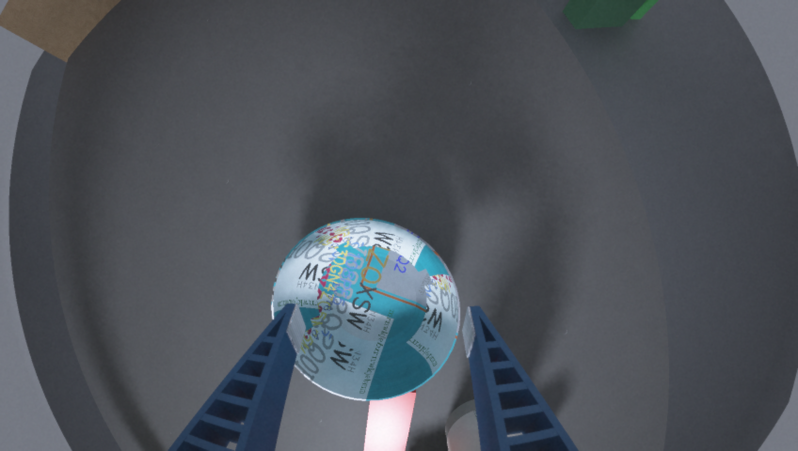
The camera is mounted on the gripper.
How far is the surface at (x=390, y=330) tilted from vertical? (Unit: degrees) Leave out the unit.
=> 90
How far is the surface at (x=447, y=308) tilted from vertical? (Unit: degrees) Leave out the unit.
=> 18
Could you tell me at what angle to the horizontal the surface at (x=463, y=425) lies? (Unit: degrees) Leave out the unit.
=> 90
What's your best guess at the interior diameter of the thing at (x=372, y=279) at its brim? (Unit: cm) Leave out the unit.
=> 10.3
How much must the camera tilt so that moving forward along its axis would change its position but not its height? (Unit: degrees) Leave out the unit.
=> 87
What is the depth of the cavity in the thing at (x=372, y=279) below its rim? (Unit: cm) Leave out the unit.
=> 4.6
